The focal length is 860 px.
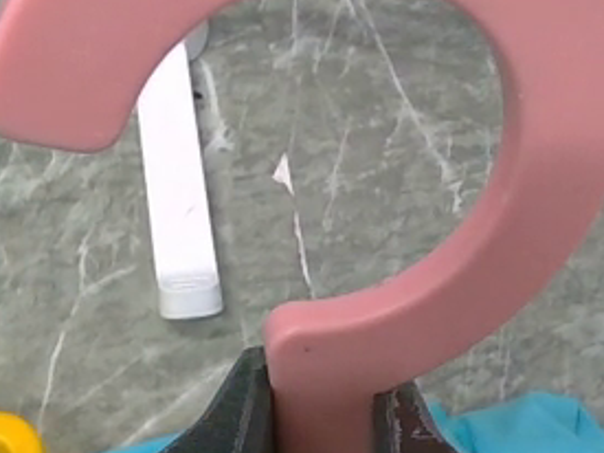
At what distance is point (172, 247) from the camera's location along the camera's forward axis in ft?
1.377

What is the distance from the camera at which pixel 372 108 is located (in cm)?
50.2

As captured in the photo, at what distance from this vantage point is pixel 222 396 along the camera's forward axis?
4.76 inches

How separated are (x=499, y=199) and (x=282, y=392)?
42 mm

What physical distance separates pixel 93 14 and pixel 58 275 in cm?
35.5

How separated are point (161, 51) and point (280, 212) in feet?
1.209

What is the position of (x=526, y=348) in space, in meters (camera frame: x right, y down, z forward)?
(0.118, 0.064, 0.441)

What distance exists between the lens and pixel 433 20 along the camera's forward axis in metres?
0.543

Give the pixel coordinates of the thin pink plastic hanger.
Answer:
[552, 73]

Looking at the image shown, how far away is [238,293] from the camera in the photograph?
43.5 centimetres

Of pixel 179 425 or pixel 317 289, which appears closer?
pixel 179 425

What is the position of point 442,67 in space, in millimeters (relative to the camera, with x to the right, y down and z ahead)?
(86, -96, 525)

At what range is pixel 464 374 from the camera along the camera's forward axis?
43.0cm

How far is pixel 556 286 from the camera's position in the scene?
1.516ft

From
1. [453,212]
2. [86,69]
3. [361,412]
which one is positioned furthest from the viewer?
[453,212]

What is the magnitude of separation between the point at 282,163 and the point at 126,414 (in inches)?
6.26

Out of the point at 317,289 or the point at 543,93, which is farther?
the point at 317,289

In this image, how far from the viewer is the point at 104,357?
16.15 inches
